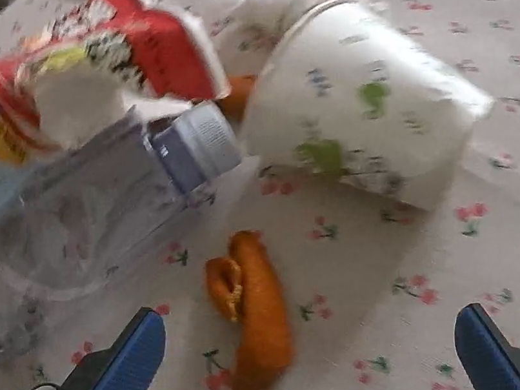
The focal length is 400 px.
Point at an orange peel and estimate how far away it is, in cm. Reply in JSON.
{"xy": [254, 321], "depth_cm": 13.7}
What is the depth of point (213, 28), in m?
0.227
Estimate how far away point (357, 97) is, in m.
0.138
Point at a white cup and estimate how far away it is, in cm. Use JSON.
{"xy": [364, 115], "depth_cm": 13.7}
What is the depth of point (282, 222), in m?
0.173
